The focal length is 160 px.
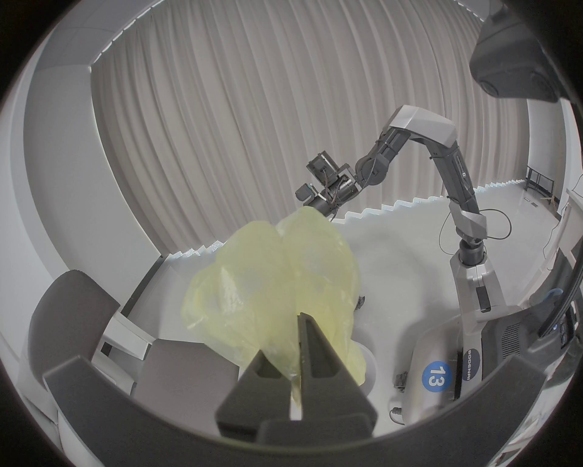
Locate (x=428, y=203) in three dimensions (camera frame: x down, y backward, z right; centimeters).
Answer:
(-32.6, -131.1, 143.8)

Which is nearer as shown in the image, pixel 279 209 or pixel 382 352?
pixel 382 352

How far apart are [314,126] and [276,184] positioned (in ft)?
1.864

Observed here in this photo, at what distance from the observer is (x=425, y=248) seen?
0.913 metres

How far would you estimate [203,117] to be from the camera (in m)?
1.001

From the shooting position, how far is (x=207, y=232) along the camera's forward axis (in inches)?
61.62

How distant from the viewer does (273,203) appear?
1.396 meters

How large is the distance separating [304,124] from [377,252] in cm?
109.6

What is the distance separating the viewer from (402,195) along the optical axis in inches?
53.16

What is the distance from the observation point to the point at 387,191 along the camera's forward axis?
132.1 centimetres

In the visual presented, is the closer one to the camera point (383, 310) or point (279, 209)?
point (383, 310)

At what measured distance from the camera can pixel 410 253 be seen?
931mm

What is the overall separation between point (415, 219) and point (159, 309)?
2.416 m

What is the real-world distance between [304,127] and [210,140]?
0.783m

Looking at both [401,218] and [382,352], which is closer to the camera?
[382,352]

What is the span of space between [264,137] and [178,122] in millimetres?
792

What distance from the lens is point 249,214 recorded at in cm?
146.1

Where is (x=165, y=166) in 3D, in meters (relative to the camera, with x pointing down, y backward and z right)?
(-0.617, -1.124, -1.156)

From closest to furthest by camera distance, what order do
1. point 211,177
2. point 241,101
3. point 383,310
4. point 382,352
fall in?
point 382,352, point 383,310, point 241,101, point 211,177

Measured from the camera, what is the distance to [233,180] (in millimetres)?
1288

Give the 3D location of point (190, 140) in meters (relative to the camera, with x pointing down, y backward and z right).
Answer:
(-0.816, -1.087, -0.874)

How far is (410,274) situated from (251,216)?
1.346 m

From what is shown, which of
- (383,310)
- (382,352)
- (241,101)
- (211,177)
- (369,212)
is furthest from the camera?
(369,212)
